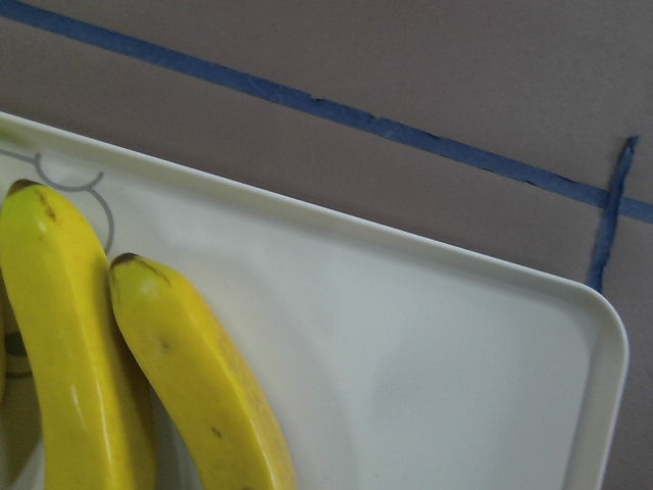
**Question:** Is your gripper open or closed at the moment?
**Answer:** I can't tell, because my gripper isn't visible in this view.

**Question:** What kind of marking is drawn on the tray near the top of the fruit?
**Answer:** Curved gray lines

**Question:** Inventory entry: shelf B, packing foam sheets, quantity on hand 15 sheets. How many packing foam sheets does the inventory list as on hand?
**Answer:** The inventory lists 15 sheets of packing foam on hand.

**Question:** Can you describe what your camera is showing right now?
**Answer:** I see a pale, round-cornered tray with yellow bananas on its left side, while the rest of the tray that I can see is mostly empty. The tray rests on a grayish-brown surface marked with strips of blue tape.

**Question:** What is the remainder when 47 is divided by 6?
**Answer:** Five

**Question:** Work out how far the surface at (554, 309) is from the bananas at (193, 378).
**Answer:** The surface at (554, 309) and the bananas at (193, 378) sit about 17.7 cm from each other.

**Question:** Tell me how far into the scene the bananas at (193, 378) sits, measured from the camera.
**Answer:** Relative to the camera, the bananas at (193, 378) sits at a depth of 17.9 cm.

